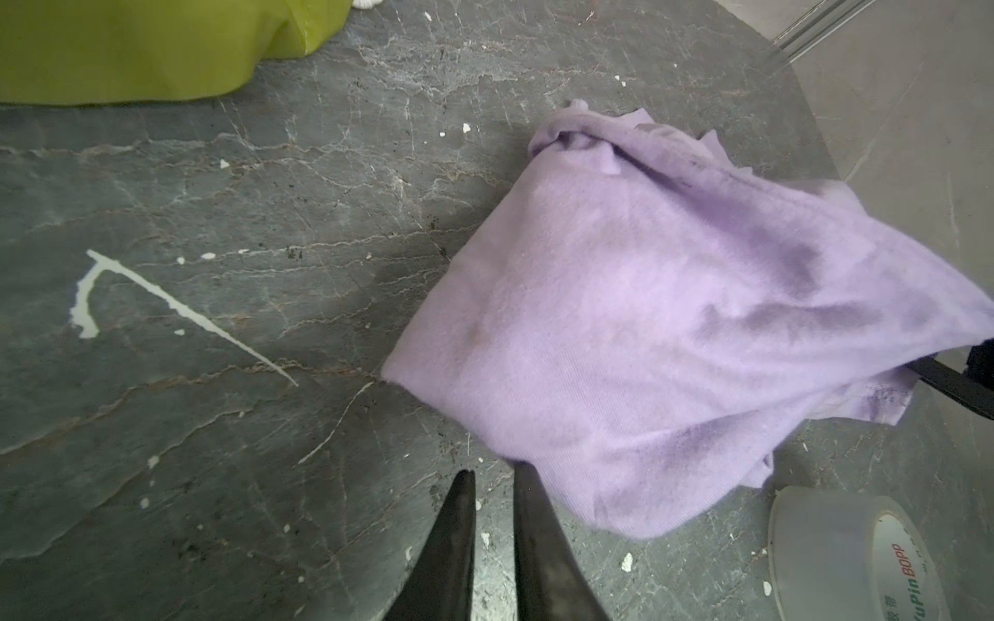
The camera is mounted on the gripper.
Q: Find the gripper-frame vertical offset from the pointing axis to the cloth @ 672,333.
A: 1.1 in up
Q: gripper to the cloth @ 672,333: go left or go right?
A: Right
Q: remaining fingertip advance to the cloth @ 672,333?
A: About 1.3 in
